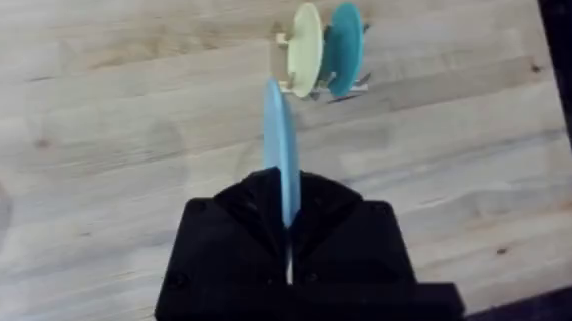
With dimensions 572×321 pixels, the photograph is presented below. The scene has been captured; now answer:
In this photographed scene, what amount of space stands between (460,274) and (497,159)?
0.587 ft

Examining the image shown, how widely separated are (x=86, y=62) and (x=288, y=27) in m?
0.278

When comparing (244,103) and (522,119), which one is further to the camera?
(522,119)

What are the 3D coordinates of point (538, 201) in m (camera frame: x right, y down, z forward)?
(0.381, 0.061, 0.558)

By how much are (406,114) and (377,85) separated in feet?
0.198

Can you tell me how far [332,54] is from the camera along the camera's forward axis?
1.587 ft

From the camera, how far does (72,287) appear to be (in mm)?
475

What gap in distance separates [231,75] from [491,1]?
1.359 ft

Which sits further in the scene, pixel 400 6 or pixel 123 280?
pixel 400 6

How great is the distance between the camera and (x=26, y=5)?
478mm

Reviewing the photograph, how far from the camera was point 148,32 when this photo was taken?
495 mm

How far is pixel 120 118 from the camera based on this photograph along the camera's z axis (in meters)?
0.488

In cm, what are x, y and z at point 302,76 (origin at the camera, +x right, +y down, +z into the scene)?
(2.1, -10.5, 45.8)

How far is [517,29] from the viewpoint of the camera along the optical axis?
0.562 meters

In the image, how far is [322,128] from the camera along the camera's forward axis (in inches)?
20.50

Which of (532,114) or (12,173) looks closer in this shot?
(12,173)

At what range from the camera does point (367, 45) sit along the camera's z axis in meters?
0.532

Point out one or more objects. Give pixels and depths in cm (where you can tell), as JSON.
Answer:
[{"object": "rack", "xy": [282, 41], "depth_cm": 50.1}, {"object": "pale sky-blue plate", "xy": [279, 141]}, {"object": "cream plate", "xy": [305, 51], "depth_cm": 44.4}]
